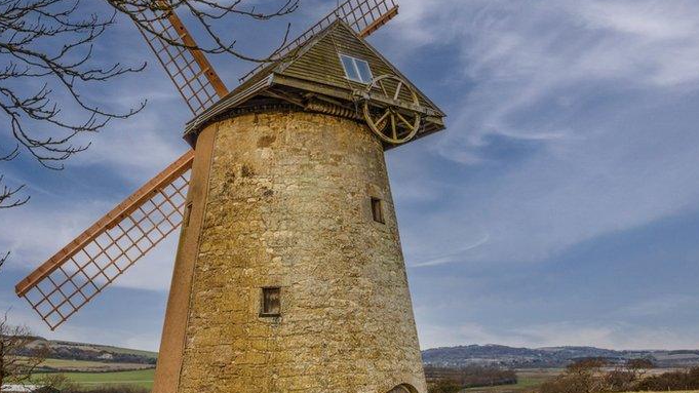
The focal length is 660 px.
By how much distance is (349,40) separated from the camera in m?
15.5

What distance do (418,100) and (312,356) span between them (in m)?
6.49

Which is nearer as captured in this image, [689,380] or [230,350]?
[230,350]

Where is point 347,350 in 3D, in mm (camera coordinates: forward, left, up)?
(12058, 47, -2816)

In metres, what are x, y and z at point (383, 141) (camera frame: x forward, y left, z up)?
(15.24, -0.77, 1.28)

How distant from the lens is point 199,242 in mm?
13291

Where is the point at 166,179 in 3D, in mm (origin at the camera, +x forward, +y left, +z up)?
(16298, 4599, 439)

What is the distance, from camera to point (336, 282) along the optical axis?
1244 centimetres

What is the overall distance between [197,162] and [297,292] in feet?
14.4

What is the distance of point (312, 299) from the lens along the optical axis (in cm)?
1219

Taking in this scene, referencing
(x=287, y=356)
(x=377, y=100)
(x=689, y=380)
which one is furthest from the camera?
(x=689, y=380)

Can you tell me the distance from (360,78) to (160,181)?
5.69m

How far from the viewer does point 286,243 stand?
1250 centimetres

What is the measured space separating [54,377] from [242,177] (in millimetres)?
48787

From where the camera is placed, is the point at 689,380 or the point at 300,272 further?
the point at 689,380

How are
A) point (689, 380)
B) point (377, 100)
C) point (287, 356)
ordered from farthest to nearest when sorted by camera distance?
point (689, 380) → point (377, 100) → point (287, 356)

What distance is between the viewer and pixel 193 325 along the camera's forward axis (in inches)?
497

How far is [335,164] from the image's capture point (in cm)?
1330

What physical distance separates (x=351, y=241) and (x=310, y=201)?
44.2 inches

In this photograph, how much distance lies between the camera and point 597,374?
4675 centimetres

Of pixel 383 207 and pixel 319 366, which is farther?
pixel 383 207

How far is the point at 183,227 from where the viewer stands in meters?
14.9

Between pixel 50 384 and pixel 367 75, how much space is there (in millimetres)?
34400
